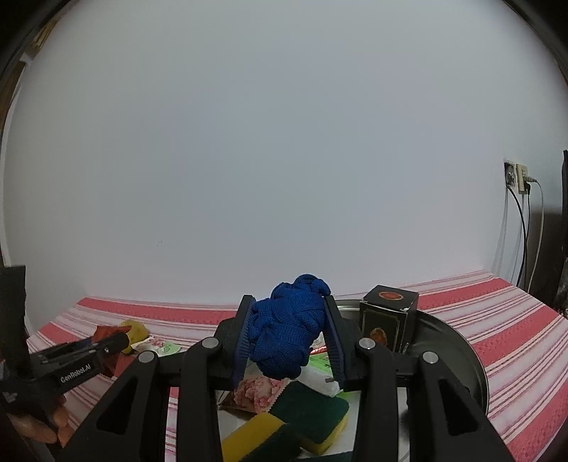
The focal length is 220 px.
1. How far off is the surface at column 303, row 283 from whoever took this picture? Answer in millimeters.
about 121 millimeters
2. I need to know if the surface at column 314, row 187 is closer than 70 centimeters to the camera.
yes
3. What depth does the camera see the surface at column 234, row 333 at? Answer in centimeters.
about 8.6 centimeters
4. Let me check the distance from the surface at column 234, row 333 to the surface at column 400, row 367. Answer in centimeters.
about 6.9 centimeters
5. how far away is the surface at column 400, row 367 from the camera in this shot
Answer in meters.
about 0.065 meters
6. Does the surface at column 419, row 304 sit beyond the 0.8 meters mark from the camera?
no
